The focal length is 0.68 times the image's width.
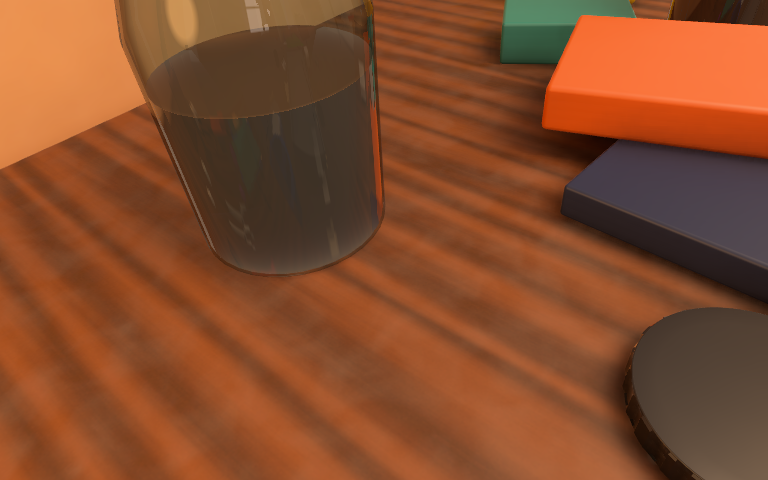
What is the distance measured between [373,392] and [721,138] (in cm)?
39.8

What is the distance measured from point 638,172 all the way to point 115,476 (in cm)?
48.6

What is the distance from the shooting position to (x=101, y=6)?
2.401 feet

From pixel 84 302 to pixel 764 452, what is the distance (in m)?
0.512

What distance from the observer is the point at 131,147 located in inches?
26.38

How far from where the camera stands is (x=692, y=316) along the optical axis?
37.5cm

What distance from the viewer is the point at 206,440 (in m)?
0.355

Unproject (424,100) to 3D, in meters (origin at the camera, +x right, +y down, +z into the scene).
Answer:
(0.054, -0.187, 0.707)

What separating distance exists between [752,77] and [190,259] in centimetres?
56.6

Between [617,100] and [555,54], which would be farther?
[555,54]

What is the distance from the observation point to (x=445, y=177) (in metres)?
0.567

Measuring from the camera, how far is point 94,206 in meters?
0.576

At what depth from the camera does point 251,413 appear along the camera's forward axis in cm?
36.8

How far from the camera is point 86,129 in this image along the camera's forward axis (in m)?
0.777

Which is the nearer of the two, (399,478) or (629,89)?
(399,478)

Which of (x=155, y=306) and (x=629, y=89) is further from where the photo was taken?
(x=629, y=89)

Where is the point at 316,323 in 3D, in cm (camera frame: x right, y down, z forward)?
(-5.5, 6.8, 42.5)

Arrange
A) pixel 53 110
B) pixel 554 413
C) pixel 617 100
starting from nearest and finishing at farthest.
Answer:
1. pixel 554 413
2. pixel 617 100
3. pixel 53 110

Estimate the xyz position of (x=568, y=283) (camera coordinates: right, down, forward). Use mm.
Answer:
(153, 36, 438)

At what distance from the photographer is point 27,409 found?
38.4cm

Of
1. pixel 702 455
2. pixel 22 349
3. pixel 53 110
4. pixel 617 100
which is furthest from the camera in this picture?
pixel 53 110

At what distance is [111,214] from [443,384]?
404 millimetres

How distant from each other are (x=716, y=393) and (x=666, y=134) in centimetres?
27.5
